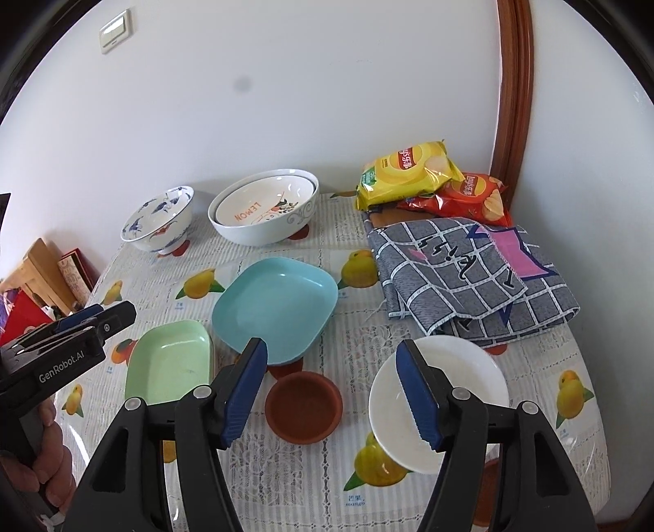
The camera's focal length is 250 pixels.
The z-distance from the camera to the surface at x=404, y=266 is 271mm.
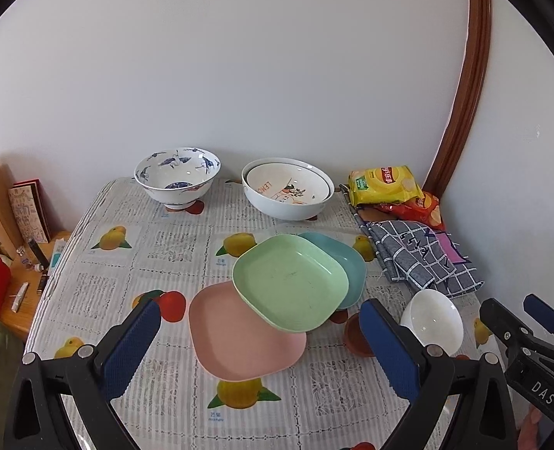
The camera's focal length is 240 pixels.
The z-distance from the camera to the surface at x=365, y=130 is 564mm.
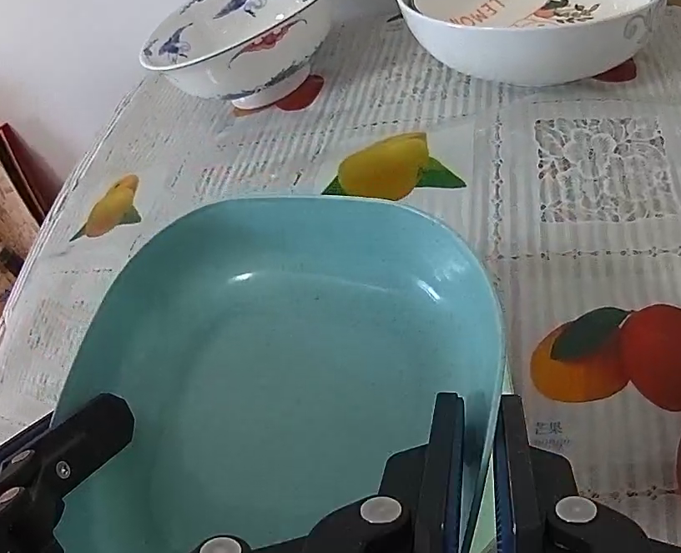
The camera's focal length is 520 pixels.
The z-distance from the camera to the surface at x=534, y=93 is 313mm.
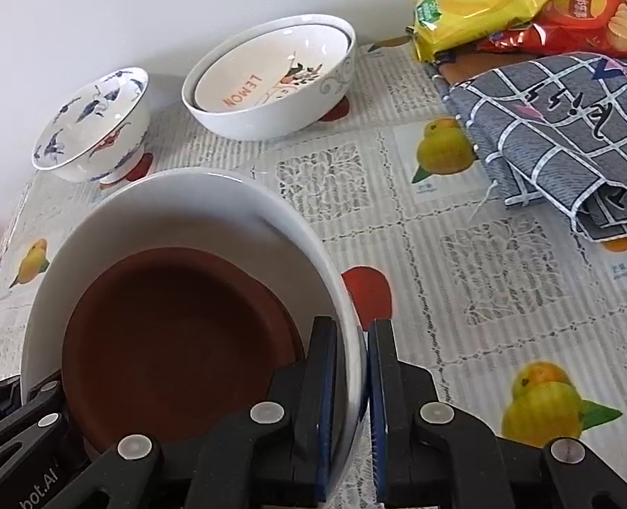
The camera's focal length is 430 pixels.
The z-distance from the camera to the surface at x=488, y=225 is 302mm.
